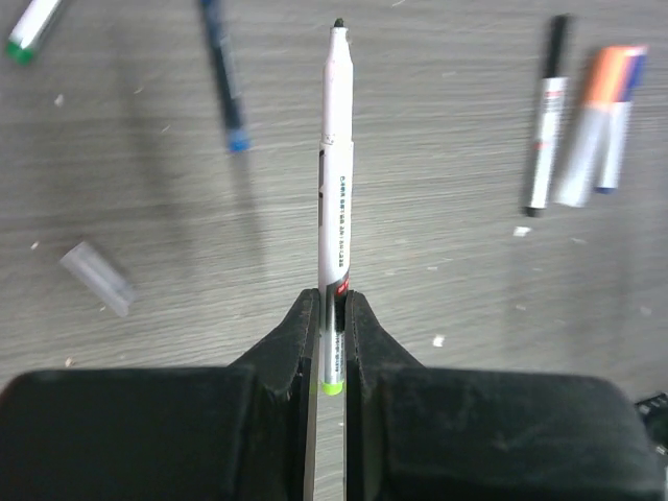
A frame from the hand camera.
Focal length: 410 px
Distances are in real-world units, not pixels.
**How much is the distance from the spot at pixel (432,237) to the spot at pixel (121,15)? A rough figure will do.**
Straight line: 22 centimeters.

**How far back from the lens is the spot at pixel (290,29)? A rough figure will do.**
23 centimeters from the camera.

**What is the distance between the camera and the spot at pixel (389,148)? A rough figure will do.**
It's 26 centimeters away.

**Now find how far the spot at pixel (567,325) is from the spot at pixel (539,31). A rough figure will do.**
My estimate is 24 centimeters.

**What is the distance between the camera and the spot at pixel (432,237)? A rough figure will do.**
About 29 centimeters.

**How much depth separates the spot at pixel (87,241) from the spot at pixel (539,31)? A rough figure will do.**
Roughly 8 centimeters.

